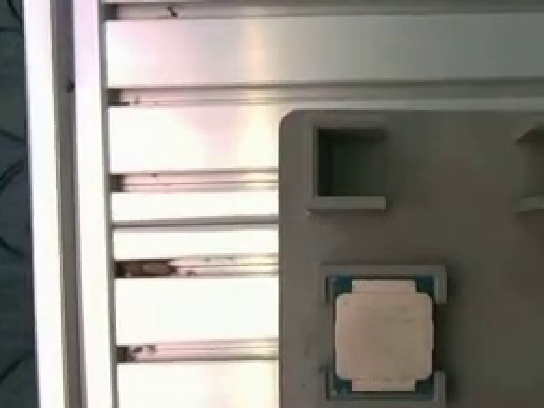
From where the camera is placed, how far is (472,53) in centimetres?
34.0

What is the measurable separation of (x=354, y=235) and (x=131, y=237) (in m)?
0.104

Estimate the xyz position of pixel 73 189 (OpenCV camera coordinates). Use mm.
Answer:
(-92, -6, 364)

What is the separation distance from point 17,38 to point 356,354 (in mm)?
1048

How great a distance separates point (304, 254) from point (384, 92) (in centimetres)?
8.4

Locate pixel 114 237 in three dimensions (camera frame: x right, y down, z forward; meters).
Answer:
(-0.072, 0.016, 0.356)

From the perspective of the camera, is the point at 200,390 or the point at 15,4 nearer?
the point at 200,390

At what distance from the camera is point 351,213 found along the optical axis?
1.099 feet

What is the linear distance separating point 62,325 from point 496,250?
0.203 m

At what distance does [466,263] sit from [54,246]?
189 millimetres

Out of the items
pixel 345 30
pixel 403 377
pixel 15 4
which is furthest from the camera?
pixel 15 4

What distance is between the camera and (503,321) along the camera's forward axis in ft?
1.069

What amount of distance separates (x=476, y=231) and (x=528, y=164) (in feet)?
0.128

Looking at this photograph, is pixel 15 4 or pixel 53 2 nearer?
pixel 53 2

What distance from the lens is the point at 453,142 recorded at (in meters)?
0.332

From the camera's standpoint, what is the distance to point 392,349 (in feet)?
1.038

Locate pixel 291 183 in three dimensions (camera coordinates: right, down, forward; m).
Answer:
(0.010, -0.009, 0.340)

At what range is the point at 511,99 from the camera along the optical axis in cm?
33.8

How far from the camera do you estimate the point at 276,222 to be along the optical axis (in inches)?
13.65

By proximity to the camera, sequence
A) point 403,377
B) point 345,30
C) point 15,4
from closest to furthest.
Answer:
1. point 403,377
2. point 345,30
3. point 15,4

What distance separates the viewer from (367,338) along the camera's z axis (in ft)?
1.043

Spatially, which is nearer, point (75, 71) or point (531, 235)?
point (531, 235)

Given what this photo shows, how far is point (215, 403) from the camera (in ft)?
1.135
